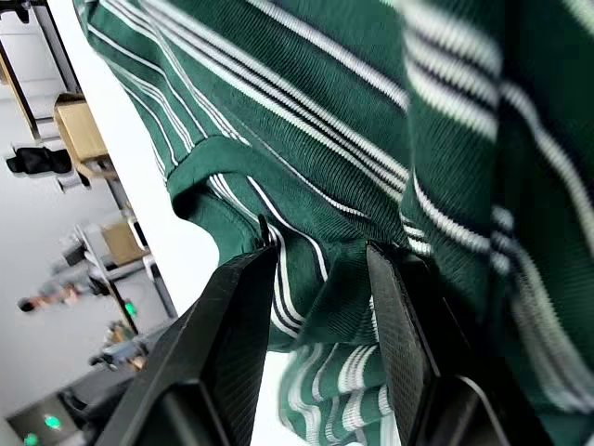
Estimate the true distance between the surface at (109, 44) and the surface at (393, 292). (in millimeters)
Somewhere around 225 mm.

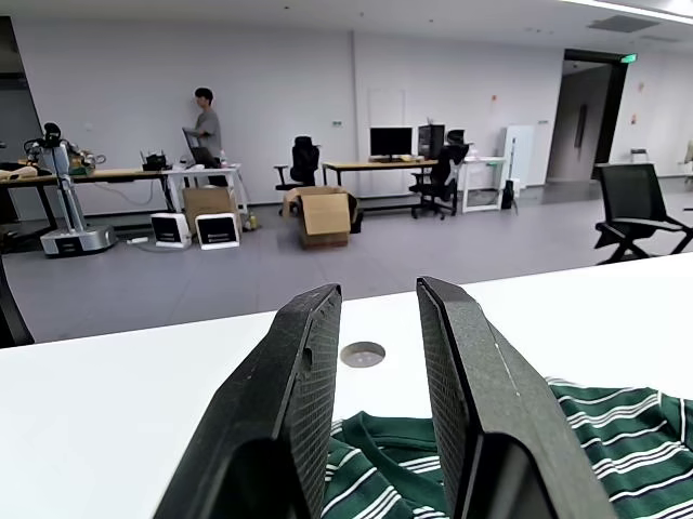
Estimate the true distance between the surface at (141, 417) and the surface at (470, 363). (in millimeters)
Somewhere around 367 mm.

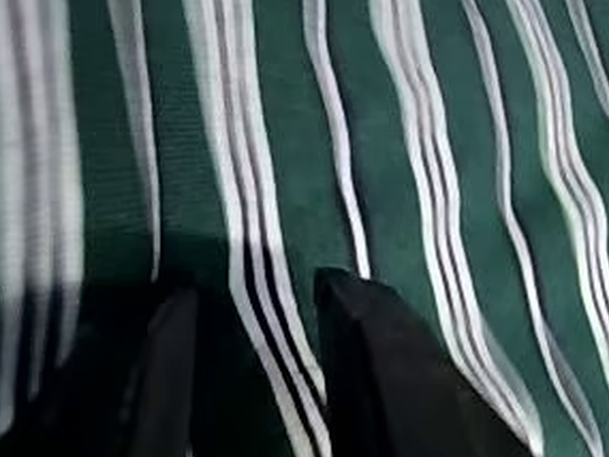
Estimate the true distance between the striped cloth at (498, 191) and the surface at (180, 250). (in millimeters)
Somewhere around 78 mm.

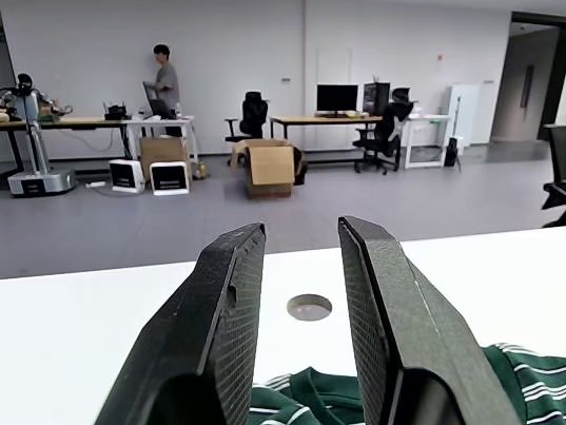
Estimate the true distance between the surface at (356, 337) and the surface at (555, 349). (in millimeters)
Somewhere around 366 mm.

